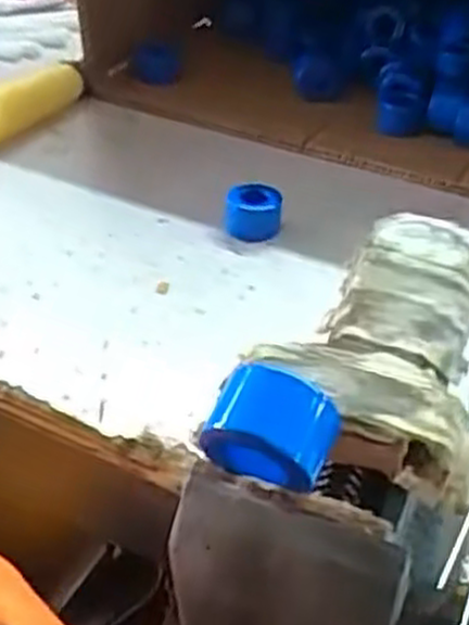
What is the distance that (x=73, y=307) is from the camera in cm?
37.3

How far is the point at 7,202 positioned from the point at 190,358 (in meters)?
0.172

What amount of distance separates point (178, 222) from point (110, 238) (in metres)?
0.038

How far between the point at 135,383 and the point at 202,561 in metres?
0.147

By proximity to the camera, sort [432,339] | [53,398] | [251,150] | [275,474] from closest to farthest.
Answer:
[275,474]
[432,339]
[53,398]
[251,150]

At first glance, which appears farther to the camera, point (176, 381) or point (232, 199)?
point (232, 199)

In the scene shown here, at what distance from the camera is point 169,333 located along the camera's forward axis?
14.06 inches

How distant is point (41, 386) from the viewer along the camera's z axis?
1.076 ft

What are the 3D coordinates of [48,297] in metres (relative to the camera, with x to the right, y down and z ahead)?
(-0.083, -0.006, 0.379)

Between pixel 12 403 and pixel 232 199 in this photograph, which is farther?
pixel 232 199

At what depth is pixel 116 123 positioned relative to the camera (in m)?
0.549

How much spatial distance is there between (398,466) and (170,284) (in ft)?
0.676

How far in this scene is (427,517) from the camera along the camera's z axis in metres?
0.247

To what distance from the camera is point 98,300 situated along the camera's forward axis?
37.5 centimetres

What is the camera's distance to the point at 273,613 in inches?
7.14

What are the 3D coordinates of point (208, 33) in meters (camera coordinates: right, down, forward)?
(-0.020, -0.217, 0.669)

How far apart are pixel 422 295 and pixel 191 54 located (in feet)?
1.697

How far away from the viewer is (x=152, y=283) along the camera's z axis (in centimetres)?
38.5

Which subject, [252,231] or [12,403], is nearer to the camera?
[12,403]

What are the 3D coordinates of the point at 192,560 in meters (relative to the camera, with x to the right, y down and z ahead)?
(-0.009, 0.055, 0.189)

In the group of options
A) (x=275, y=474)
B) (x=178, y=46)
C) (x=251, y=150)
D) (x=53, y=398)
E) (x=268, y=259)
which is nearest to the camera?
(x=275, y=474)

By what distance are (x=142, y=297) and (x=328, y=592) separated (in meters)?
0.217

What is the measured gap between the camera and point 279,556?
7.14 inches
